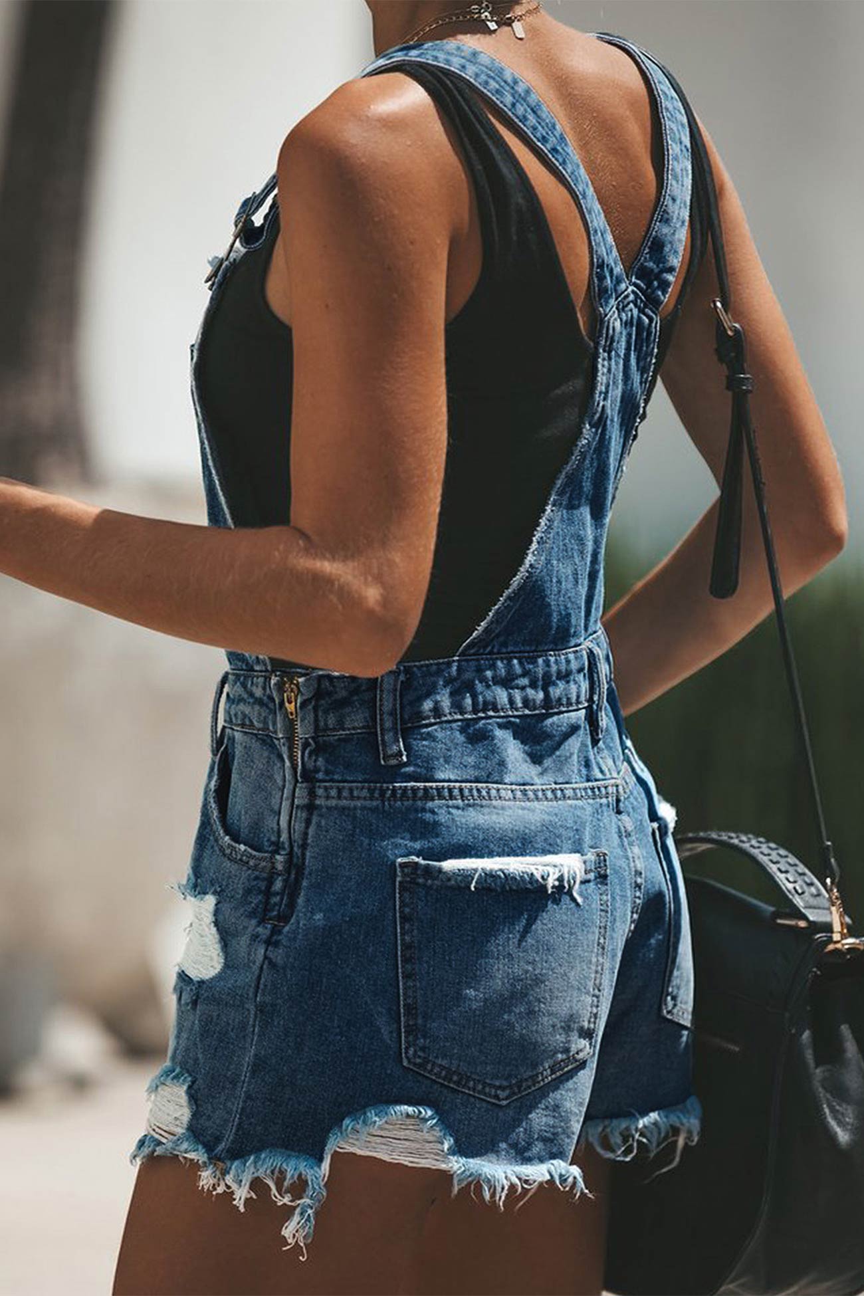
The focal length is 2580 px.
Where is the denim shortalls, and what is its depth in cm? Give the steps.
Pixel: (450, 841)
Edges: (304, 1249), (622, 43)
Size in pixels = √((622 - 304)² + (1249 - 43)²) = 1247 px
Real size ≈ 77.6 cm
Depth = focal length × real size / size in pixels = 2580 × 77.6 / 1247 = 160.6 cm
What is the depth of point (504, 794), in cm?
160.0
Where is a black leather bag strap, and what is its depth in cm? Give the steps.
Pixel: (731, 473)
Edges: (647, 52), (828, 881)
Size in pixels = √((828 - 647)² + (881 - 52)²) = 849 px
Real size ≈ 57.7 cm
Depth = focal length × real size / size in pixels = 2580 × 57.7 / 849 = 175.3 cm
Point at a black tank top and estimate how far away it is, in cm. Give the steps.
Pixel: (482, 364)
Edges: (280, 665), (534, 193)
Size in pixels = √((534 - 280)² + (665 - 193)²) = 536 px
Real size ≈ 33.1 cm
Depth = focal length × real size / size in pixels = 2580 × 33.1 / 536 = 159.3 cm
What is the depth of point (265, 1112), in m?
1.58
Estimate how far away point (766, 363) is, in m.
1.82
